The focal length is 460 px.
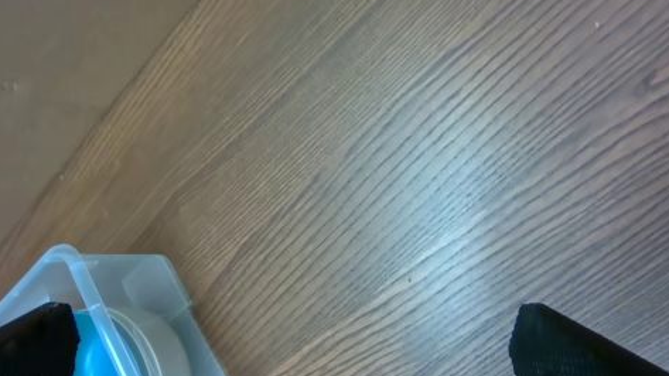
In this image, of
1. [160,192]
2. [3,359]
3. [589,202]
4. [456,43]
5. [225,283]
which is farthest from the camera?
[160,192]

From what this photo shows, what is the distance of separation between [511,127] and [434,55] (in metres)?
0.090

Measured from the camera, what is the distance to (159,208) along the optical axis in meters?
0.523

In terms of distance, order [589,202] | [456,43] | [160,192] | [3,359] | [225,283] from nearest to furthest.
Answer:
[3,359]
[589,202]
[456,43]
[225,283]
[160,192]

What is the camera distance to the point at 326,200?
446mm

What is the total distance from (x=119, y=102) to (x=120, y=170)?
87mm

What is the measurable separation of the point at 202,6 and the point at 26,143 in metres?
0.269

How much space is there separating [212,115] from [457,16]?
0.268 meters

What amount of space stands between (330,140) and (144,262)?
10.08 inches

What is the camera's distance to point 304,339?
45.2 centimetres

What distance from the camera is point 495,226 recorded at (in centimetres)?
39.1

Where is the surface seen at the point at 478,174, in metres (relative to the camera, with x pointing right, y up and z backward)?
(0.119, 0.012, -0.397)

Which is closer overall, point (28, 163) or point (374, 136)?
point (374, 136)

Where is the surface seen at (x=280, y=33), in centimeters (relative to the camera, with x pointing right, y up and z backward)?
(-5.6, 16.1, -46.7)

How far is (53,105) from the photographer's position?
49.3 centimetres

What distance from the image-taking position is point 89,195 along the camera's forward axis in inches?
22.27

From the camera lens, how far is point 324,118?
44.8 centimetres

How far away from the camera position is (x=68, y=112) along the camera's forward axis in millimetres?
517

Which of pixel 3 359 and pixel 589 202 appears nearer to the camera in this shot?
pixel 3 359

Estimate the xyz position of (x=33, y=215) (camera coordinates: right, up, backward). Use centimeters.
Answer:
(-42.4, -4.0, -60.7)

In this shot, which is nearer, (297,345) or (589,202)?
(589,202)

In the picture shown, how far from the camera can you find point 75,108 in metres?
0.517

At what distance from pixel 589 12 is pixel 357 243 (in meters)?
0.267
